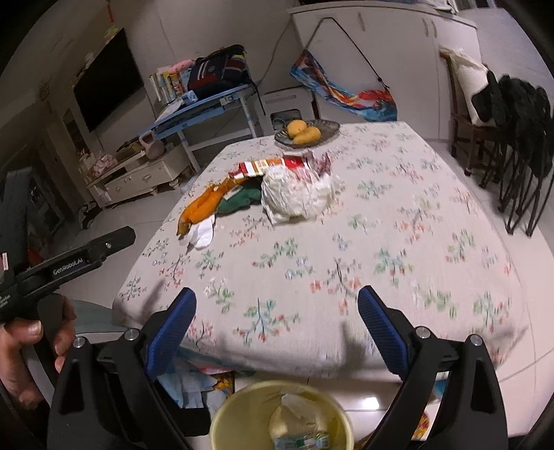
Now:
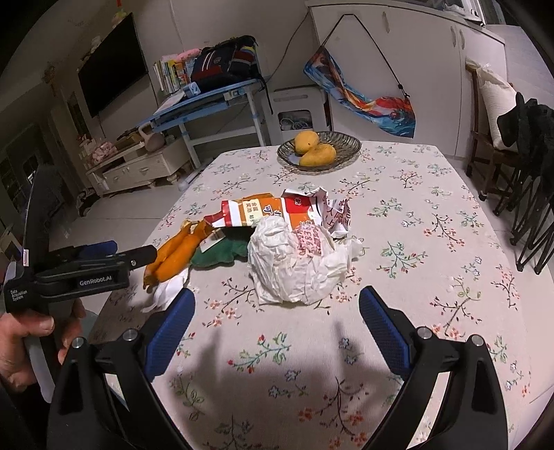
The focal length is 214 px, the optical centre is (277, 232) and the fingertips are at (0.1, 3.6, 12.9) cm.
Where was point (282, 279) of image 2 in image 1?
[287, 198]
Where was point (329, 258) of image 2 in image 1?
[317, 184]
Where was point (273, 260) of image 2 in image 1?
[280, 187]
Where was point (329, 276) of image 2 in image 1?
[319, 196]
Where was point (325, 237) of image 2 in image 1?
[314, 175]
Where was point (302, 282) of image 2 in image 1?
[301, 199]
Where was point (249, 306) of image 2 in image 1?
[265, 228]
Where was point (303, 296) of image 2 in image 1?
[303, 210]
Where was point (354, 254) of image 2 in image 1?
[336, 187]
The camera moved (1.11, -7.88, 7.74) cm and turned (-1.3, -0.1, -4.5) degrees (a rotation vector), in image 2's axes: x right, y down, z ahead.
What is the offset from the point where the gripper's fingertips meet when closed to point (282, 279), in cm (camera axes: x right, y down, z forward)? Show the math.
Same point in image 1: (287, 198)
Lens distortion: small
Without the rotation = (287, 198) rotated by (1.3, 0.1, 4.5) degrees = (290, 194)
Disparity in y = 194 - 279 = -85 px
Pixels from centre = 194 - 232 = -38 px
Depth = (focal length * move down - pixels from centre * move ahead) / disparity = (214 * (-7.88) - (-38) * 7.74) / (-85) = (-1686.32 - (-294.12)) / (-85) = -1392.2 / (-85) = 16.4 cm
Right of the camera = (x - centre x) * depth / focal length = (282 - 277) * 16.4 / 214 = 0.4 cm
Down from the camera = (y - centre y) * depth / focal length = (279 - 232) * 16.4 / 214 = 3.6 cm
From the fingertips = (right, down, depth) - fingertips = (0.4, 3.6, 16.4) - (0.1, 3.6, 12.9) = (0.3, 0.0, 3.5) cm
Between the fingers? no
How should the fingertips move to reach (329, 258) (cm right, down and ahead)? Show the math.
Same point in image 1: (317, 184)
Lens distortion: small
Without the rotation = (317, 184) rotated by (1.3, 0.1, 4.5) degrees = (321, 182)
Disparity in y = 182 - 258 = -76 px
Pixels from centre = 182 - 232 = -50 px
Depth = (focal length * move down - pixels from centre * move ahead) / disparity = (214 * (-7.88) - (-50) * 7.74) / (-76) = (-1686.32 - (-387)) / (-76) = -1299.32 / (-76) = 17.1 cm
Right of the camera = (x - centre x) * depth / focal length = (329 - 277) * 17.1 / 214 = 4.2 cm
Down from the camera = (y - centre y) * depth / focal length = (258 - 232) * 17.1 / 214 = 2.1 cm
From the fingertips = (right, down, depth) - fingertips = (4.2, 2.1, 17.1) - (0.1, 3.6, 12.9) = (4.1, -1.5, 4.2) cm
Between the fingers? no
